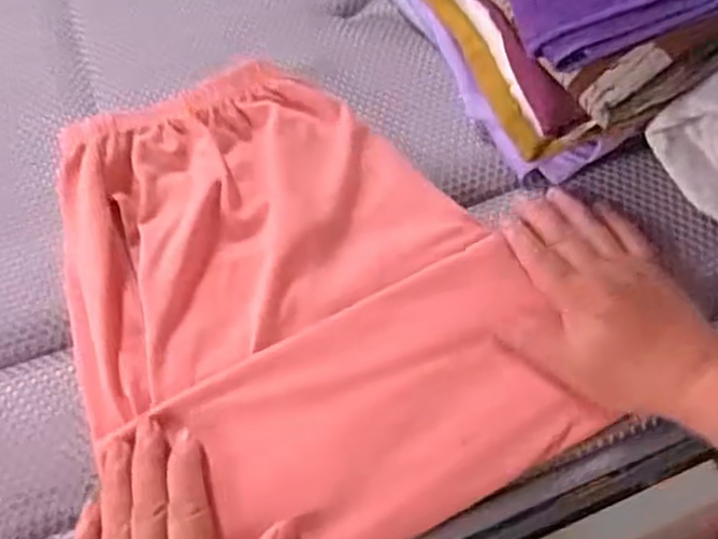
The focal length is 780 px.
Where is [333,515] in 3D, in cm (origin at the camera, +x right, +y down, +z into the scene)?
(-1.1, 12.3, 38.8)

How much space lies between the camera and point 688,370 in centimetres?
37.7

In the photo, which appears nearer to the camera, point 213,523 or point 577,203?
point 213,523

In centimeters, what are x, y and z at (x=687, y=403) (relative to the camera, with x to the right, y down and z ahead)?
(16.4, 6.7, 37.0)

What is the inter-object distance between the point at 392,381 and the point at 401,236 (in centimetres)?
9.8

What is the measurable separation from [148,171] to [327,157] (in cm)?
11.1

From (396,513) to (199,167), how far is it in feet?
0.82

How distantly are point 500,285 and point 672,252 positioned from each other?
108 mm

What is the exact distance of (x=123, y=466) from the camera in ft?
1.35

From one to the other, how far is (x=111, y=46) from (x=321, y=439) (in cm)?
38.7

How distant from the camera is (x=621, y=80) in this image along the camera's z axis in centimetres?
41.1

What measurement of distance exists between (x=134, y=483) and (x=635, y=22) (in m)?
0.35

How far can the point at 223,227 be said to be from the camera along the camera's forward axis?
1.602 feet

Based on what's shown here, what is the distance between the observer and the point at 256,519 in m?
0.39

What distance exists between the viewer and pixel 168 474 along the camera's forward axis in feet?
1.31

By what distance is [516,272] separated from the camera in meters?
0.44

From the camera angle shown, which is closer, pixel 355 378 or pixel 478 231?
pixel 355 378

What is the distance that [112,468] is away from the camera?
412mm

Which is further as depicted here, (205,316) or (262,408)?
(205,316)

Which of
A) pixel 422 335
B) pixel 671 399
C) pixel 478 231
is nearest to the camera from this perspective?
pixel 671 399

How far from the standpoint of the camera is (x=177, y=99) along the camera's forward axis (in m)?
0.54

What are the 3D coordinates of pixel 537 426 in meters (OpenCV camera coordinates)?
(0.095, 0.083, 0.399)

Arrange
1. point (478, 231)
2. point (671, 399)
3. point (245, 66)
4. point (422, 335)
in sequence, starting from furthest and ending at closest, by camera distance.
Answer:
point (245, 66)
point (478, 231)
point (422, 335)
point (671, 399)
